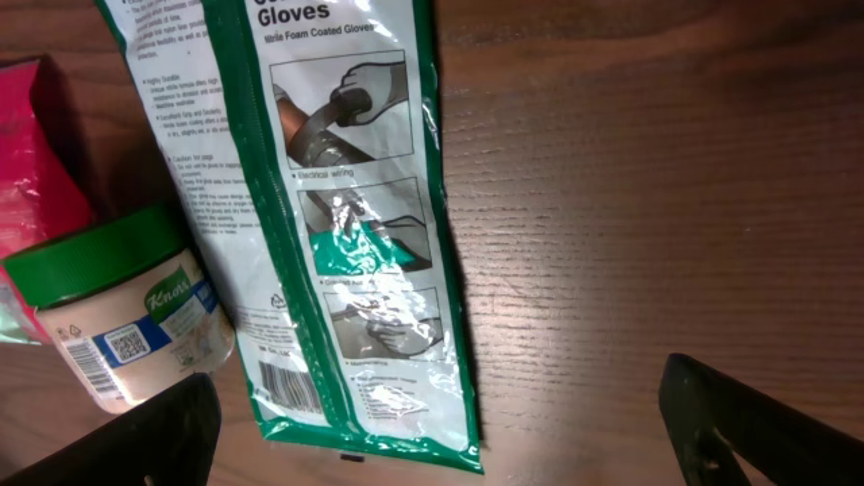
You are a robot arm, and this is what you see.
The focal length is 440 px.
Straight-line range from the fingertips to the jar at (115, 285): 15.9 centimetres.
